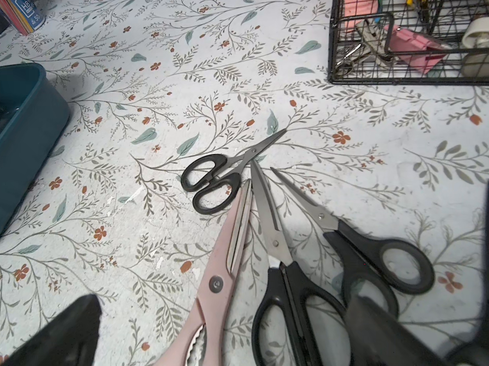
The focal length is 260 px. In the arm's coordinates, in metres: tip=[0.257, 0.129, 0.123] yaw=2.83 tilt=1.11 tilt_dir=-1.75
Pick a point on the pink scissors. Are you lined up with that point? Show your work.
Pink scissors: at (208, 315)
Going straight down, the gripper lands at: (270, 336)
Gap right in the picture ≈ -0.046 m
Gap up in the picture ≈ 0.012 m
Picture right, in the arm's axes = (cos(yaw), sin(yaw)) = (cos(2.83), sin(2.83)) = (-0.952, 0.307)
Picture up, in the arm's axes = (-sin(yaw), cos(yaw)) = (-0.307, -0.952)
Move = gap right × picture right + gap up × picture up = -0.046 × (-0.952, 0.307) + 0.012 × (-0.307, -0.952) = (0.040, -0.026) m
Target = tip + move = (0.257, 0.129) + (0.040, -0.026) = (0.297, 0.103) m
Length of the move = √(0.040² + (-0.026)²) = 0.048 m
Lined up (within 0.02 m)? 0.048 ≥ 0.02, so no
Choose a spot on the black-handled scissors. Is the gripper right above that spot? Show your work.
Black-handled scissors: at (220, 161)
Going straight down, the gripper lands at: (270, 336)
Gap right in the picture ≈ -0.038 m
Gap up in the picture ≈ 0.146 m
Picture right, in the arm's axes = (cos(yaw), sin(yaw)) = (cos(2.83), sin(2.83)) = (-0.952, 0.307)
Picture up, in the arm's axes = (-sin(yaw), cos(yaw)) = (-0.307, -0.952)
Move = gap right × picture right + gap up × picture up = -0.038 × (-0.952, 0.307) + 0.146 × (-0.307, -0.952) = (-0.009, -0.151) m
Target = tip + move = (0.257, 0.129) + (-0.009, -0.151) = (0.248, -0.022) m
Length of the move = √((-0.009)² + (-0.151)²) = 0.151 m
Lined up (within 0.02 m)? 0.151 ≥ 0.02, so no
